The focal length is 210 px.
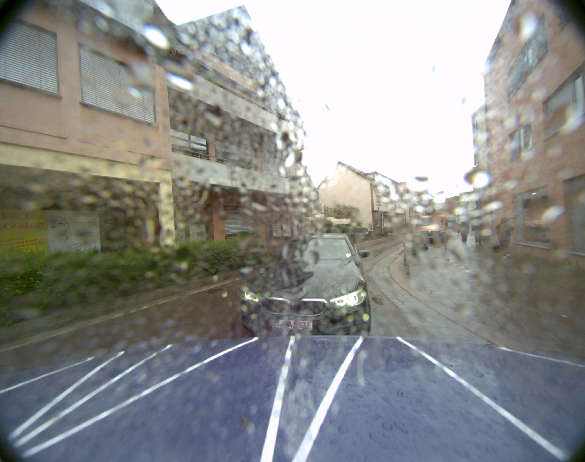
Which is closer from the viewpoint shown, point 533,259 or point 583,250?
point 583,250

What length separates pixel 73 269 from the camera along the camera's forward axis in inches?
158

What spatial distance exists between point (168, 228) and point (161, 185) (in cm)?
136

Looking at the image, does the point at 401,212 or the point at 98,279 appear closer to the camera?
the point at 98,279

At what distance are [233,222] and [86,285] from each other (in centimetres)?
768

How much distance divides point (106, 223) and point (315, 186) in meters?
26.6

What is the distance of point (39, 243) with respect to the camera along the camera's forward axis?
6387 mm

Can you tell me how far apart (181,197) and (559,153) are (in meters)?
13.8

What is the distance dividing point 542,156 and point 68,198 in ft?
53.6

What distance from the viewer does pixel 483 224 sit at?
13.5m

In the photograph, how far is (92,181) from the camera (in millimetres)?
5334

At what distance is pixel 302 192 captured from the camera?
1346 centimetres

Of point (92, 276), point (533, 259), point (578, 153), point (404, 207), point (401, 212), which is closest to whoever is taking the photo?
point (92, 276)

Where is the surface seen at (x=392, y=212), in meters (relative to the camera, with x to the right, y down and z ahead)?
(15.64, -3.25, 32.55)

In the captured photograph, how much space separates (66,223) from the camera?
683 centimetres

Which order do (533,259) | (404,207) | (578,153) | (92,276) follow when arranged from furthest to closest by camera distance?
(404,207) > (533,259) > (578,153) > (92,276)

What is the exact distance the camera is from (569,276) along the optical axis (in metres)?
5.97

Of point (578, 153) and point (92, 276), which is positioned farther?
point (578, 153)

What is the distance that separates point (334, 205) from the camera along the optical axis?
31.0 m

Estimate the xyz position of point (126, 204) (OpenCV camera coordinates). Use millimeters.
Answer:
(-6467, -1125, 7929)

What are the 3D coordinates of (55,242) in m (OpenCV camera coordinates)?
(-7.70, 0.29, 6.64)

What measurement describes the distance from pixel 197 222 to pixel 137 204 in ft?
7.85

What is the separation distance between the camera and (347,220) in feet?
87.5
